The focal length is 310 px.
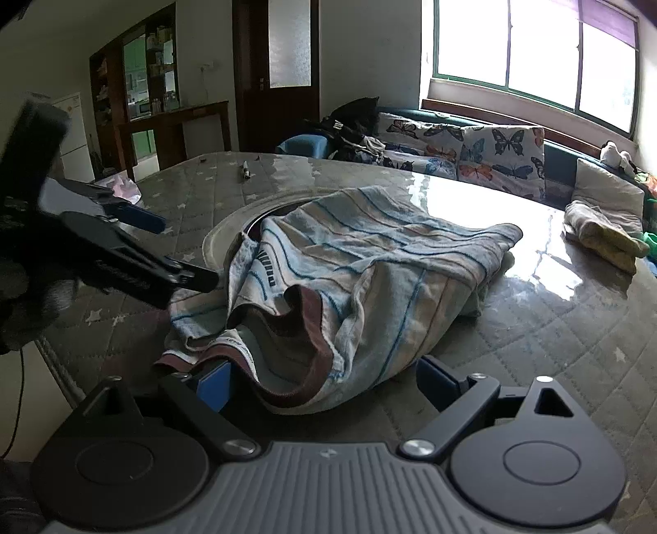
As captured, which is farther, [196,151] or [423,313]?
[196,151]

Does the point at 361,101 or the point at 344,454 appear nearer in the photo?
the point at 344,454

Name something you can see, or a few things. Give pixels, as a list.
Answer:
- folded yellow-green towel (604, 234)

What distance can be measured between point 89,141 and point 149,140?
1.13m

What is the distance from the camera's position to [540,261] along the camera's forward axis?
1.129 ft

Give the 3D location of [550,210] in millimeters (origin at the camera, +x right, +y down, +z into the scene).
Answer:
(476, -159, 511)

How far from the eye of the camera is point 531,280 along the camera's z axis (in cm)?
31.0

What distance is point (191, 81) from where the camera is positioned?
2457 millimetres

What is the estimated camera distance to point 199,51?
2.22 meters

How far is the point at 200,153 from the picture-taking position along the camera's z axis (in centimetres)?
294.1

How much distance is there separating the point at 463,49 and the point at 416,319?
3.03m

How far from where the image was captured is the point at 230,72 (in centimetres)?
228.0

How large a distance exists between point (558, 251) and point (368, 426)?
41.1 cm

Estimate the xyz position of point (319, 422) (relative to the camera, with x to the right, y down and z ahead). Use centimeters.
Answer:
(-0.6, 9.0, 18.5)

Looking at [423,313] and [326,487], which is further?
[423,313]

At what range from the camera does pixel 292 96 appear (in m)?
2.39

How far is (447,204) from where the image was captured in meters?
0.49

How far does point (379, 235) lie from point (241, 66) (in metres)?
2.90
